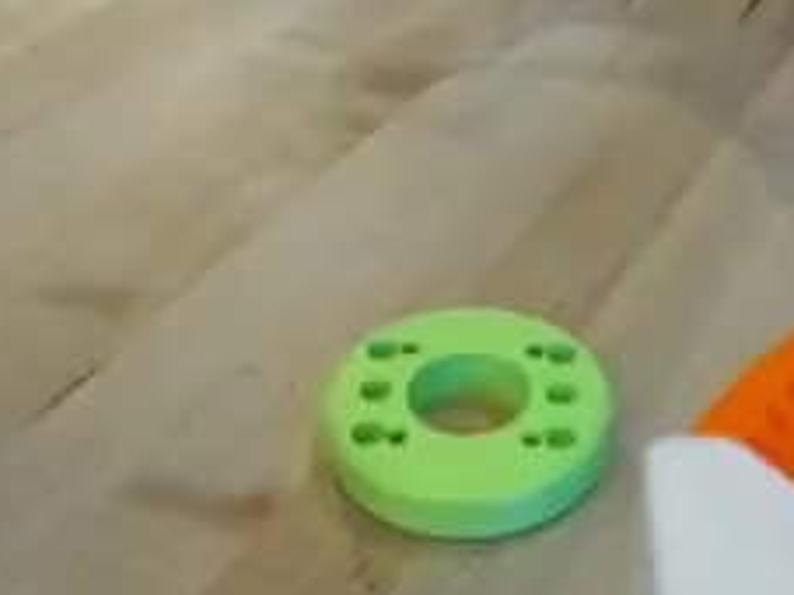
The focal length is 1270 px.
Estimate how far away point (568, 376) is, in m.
0.401
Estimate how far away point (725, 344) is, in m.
0.447
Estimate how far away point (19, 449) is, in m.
0.394
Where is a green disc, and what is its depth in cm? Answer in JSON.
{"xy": [470, 400], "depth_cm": 41.4}
